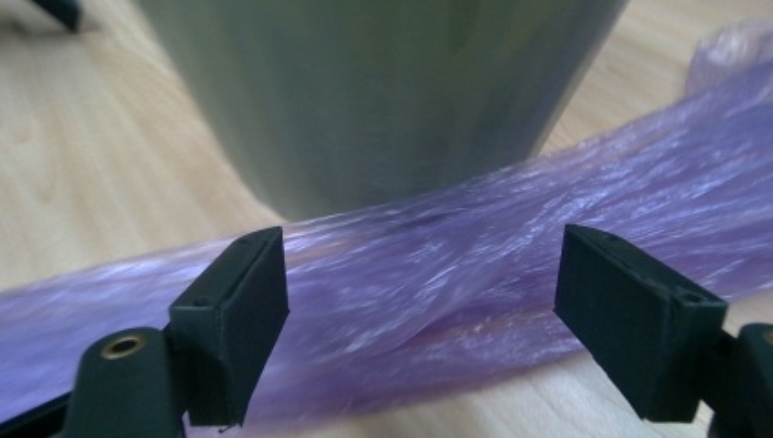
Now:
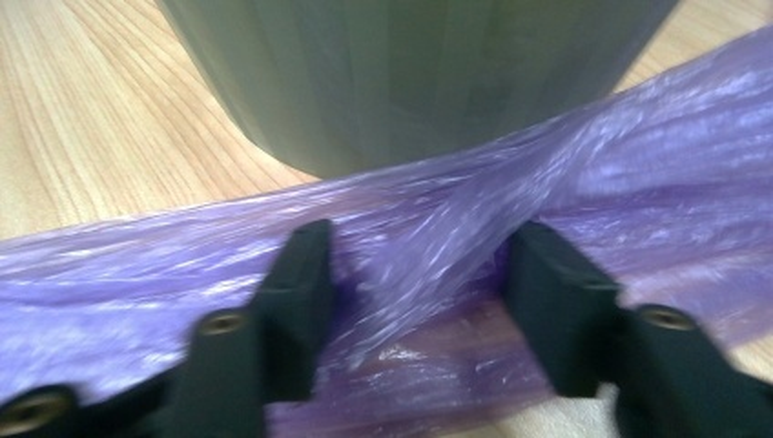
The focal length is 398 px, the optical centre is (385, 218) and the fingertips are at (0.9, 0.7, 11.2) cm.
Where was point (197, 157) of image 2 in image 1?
[216, 213]
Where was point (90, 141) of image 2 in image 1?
[132, 200]
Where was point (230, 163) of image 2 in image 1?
[241, 218]
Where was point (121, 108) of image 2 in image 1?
[156, 173]
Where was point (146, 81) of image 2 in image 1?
[175, 151]
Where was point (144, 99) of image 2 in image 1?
[174, 166]
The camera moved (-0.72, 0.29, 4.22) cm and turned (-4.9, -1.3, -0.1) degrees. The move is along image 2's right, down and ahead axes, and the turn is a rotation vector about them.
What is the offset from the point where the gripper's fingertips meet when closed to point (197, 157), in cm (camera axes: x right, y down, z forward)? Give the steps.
Same point in image 1: (216, 213)
Lens distortion: small
With the camera's turn undone = (216, 213) rotated by (4.9, 1.3, 0.1) degrees = (226, 179)
Parallax in x = 226 - 197 = 29 px
Pixels from centre = 226 - 385 = -159 px
Depth = (focal length × move right - pixels from centre × move ahead) / parallax = (398 × (-0.72) - (-159) × 4.22) / 29 = (-286.56 - (-670.98)) / 29 = 384.42 / 29 = 13.3 cm
Right of the camera = (x - centre x) × depth / focal length = (197 - 385) × 13.3 / 398 = -6.3 cm
Down from the camera = (y - centre y) × depth / focal length = (157 - 218) × 13.3 / 398 = -2.0 cm
From the fingertips = (right, down, depth) - fingertips = (-6.3, -2.0, 13.3) - (0.9, 0.7, 11.2) = (-7.2, -2.7, 2.1) cm
Between the fingers? no
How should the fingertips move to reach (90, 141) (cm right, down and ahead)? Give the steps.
Same point in image 1: (132, 200)
Lens distortion: small
With the camera's turn undone = (132, 200) rotated by (4.9, 1.3, 0.1) degrees = (143, 166)
Parallax in x = 143 - 90 = 53 px
Pixels from centre = 143 - 385 = -242 px
Depth = (focal length × move right - pixels from centre × move ahead) / parallax = (398 × (-0.72) - (-242) × 4.22) / 53 = (-286.56 - (-1021.24)) / 53 = 734.68 / 53 = 13.9 cm
Right of the camera ≈ -10.5 cm
Down from the camera ≈ -2.7 cm
From the fingertips = (right, down, depth) - fingertips = (-10.5, -2.7, 13.9) - (0.9, 0.7, 11.2) = (-11.4, -3.4, 2.7) cm
Between the fingers? no
